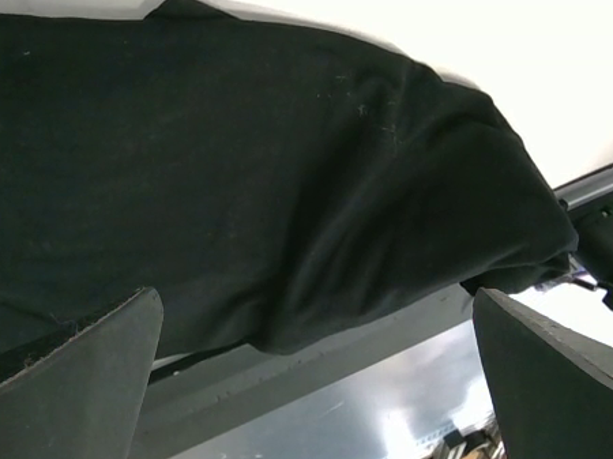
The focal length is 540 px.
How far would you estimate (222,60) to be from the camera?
231 mm

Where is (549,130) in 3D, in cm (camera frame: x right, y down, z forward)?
(18.1, -7.4, 39.3)

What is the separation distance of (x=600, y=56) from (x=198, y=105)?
0.279 meters

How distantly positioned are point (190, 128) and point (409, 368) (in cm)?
42.7

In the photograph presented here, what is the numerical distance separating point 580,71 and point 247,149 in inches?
9.62

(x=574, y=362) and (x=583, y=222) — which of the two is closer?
(x=574, y=362)

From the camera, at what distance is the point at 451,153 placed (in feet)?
1.030

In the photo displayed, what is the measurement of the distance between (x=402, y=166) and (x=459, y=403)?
1.898 feet

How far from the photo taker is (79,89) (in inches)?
8.43

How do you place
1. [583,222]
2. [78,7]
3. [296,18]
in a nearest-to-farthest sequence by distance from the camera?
[78,7], [296,18], [583,222]

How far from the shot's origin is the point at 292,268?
317 mm

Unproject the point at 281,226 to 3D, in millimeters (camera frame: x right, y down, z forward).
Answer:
(-14, -2, 310)

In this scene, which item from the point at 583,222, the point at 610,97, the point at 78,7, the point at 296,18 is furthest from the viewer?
the point at 583,222

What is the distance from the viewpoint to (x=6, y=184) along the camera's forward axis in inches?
9.10

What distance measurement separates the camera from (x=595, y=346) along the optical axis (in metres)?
0.097

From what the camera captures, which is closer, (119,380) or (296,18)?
(119,380)

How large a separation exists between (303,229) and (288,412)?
289 mm

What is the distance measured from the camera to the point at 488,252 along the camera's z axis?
0.295m

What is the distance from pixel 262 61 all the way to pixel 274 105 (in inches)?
0.92

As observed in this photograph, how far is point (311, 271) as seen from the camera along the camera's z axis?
0.317 metres

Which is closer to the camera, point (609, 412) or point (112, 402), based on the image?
point (609, 412)

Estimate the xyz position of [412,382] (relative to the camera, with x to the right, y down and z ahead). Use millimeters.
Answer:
(124, 179, 622)

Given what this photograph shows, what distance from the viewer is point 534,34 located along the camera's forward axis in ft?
1.035
